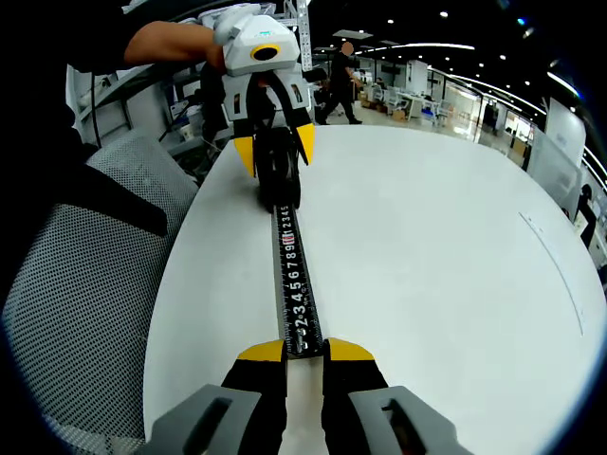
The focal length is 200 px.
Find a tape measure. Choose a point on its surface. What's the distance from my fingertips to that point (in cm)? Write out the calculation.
Where the fingertips would meet: pixel (311, 333), depth ≈ 12.5 cm
Tape measure: pixel (300, 318), depth ≈ 12.8 cm
Ahead = object depth − fingertip depth = 12.8 − 12.5 = 0.3 cm
Right of the fingertips ≈ -0.7 cm
Down from the fingertips ≈ -1.0 cm
Straight-line distance = √(ahead² + right² + down²) = √(0.3² + (-0.7)² + (-1.0)²) = 1.3 cm
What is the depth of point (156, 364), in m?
0.11
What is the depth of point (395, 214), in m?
0.21
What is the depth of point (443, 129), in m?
3.15
